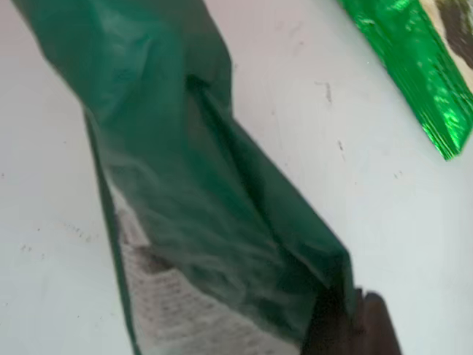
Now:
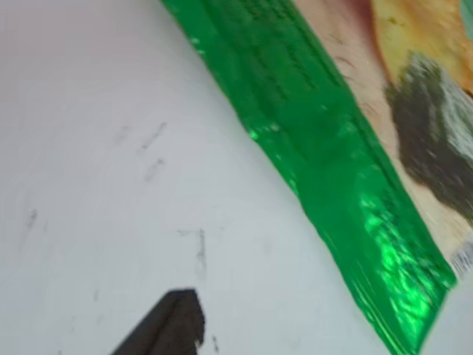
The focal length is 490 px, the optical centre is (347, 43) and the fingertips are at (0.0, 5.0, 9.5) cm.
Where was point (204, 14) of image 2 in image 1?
out of view
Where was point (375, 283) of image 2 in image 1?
[433, 109]
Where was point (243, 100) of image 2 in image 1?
[352, 4]
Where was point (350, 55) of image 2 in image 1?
out of view
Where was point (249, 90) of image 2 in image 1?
out of view
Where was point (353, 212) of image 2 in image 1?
[421, 66]
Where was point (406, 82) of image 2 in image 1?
out of view
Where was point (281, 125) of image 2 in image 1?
[375, 19]
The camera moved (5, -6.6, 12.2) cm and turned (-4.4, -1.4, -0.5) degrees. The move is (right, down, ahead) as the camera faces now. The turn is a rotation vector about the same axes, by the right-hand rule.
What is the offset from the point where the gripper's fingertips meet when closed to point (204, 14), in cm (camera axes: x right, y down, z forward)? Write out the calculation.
Same point in image 1: out of view, so can't triangulate
Depth ≈ 18.0 cm
Right of the camera = (x − centre x) × depth ÷ focal length = (204 − 347) × 18.0 ÷ 490 = -5.3 cm
Down from the camera = (y − centre y) × depth ÷ focal length = (14 − 43) × 18.0 ÷ 490 = -1.1 cm
From the fingertips = (right, down, depth) − fingertips = (-5.3, -1.1, 18.0) − (0.0, 5.0, 9.5) = (-5.3, -6.1, 8.5) cm
Would the fingertips close on that exact spot? no
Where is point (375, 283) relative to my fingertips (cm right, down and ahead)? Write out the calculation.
Same point in image 1: (433, 109)
Lens distortion: small
Without the rotation = (433, 109) rotated by (4.4, 1.4, 0.5) degrees = (444, 72)
Parallax in y = 72 − 283 = -211 px
Pixels from centre = 72 − 43 = 29 px
Depth = (focal length × move down − pixels from centre × move ahead) ÷ parallax = (490 × (-6.6) − 29 × 12.2) ÷ (-211) = (-3234 − 353.8) ÷ (-211) = -3587.8 ÷ (-211) = 17.0 cm
Right of the camera ≈ 1.0 cm
Down from the camera ≈ 7.8 cm
From the fingertips = (right, down, depth) − fingertips = (1.0, 7.8, 17.0) − (0.0, 5.0, 9.5) = (1.0, 2.8, 7.5) cm
Would the fingertips close on that exact spot? no
